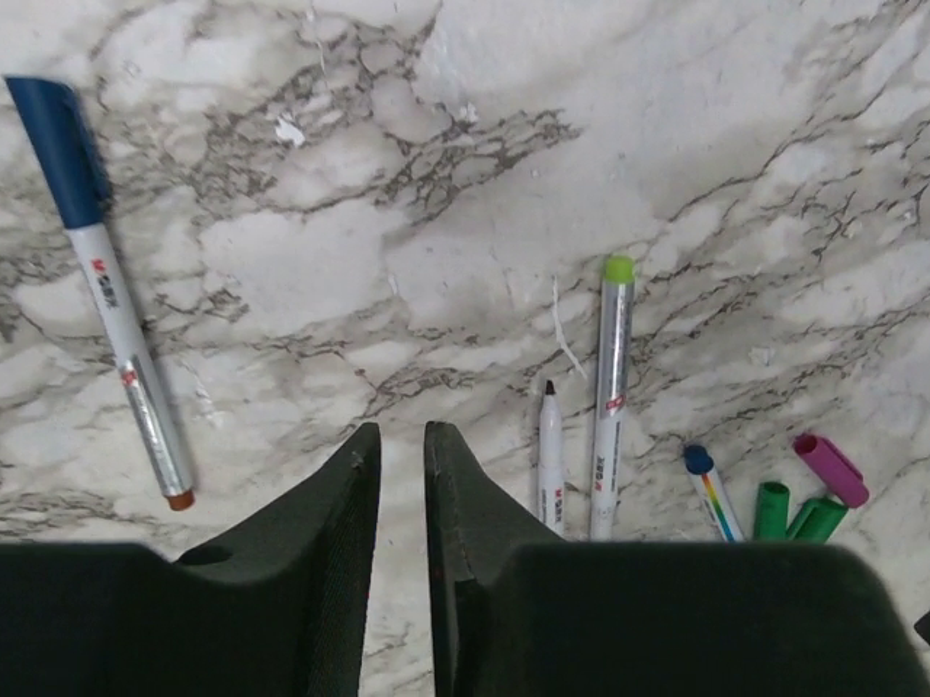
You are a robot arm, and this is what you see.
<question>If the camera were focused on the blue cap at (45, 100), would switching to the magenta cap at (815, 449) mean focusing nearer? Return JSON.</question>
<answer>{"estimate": "no"}</answer>
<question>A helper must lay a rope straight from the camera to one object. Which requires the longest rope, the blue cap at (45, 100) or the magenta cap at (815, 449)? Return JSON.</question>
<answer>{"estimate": "the magenta cap"}</answer>
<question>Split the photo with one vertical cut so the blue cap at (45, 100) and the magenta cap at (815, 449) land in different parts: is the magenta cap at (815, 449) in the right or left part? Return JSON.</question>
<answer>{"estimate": "right"}</answer>
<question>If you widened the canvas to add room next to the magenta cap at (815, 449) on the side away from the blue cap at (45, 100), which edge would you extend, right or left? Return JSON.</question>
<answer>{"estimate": "right"}</answer>
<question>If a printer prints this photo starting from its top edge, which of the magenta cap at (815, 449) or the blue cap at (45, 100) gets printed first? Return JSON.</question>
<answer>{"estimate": "the blue cap"}</answer>
